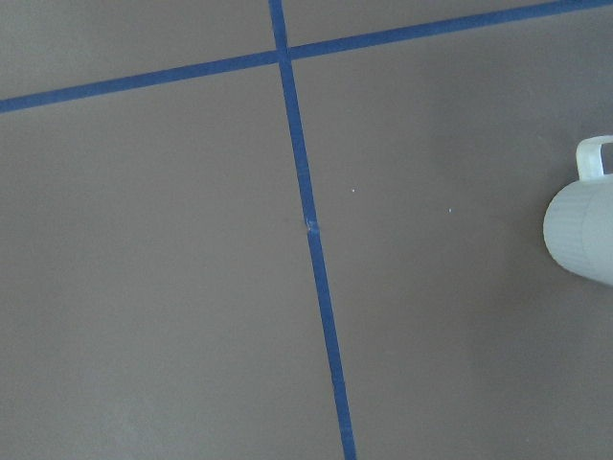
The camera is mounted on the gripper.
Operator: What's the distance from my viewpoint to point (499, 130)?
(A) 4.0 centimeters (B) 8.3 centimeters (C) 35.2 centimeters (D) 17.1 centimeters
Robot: C
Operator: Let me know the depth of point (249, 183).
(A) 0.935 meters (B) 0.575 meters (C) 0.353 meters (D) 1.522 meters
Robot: C
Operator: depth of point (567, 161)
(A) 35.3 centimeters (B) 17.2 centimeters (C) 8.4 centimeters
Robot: A
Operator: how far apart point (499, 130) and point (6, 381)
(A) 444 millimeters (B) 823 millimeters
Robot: A
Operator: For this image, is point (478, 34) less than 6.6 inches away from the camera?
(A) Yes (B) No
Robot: B
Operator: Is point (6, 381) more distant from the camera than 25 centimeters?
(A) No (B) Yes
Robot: B
